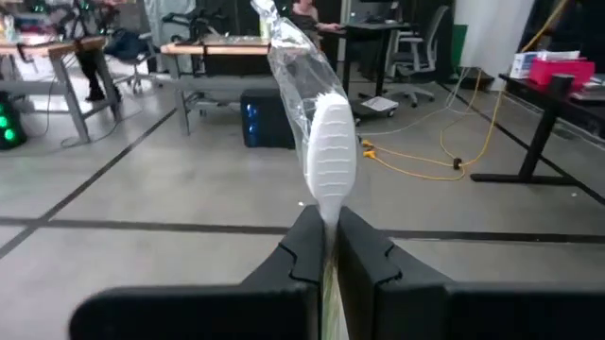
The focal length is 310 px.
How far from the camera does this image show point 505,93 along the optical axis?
164.99 inches

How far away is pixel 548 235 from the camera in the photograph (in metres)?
1.775

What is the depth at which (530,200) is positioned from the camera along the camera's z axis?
208.0 cm

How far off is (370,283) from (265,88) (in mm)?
2738

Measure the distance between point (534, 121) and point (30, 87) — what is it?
4949mm

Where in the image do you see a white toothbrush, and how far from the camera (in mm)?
(325,161), 86 mm

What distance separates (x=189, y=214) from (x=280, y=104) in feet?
3.838

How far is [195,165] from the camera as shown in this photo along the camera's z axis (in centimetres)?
248.5

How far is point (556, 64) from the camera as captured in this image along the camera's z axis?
68.03 inches

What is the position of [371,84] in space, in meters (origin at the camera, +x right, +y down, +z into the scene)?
(0.969, -1.133, 4.186)

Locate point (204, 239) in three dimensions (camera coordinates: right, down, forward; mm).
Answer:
(-548, 409, 1743)

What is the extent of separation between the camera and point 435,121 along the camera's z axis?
3325mm

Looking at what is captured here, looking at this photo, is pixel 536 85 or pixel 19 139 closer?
pixel 536 85

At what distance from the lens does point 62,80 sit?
101.11 inches

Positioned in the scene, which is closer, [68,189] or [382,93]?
[68,189]

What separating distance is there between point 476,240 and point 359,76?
10.780 feet

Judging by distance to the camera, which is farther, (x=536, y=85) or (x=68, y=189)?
(x=68, y=189)

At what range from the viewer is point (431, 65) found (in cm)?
358.5
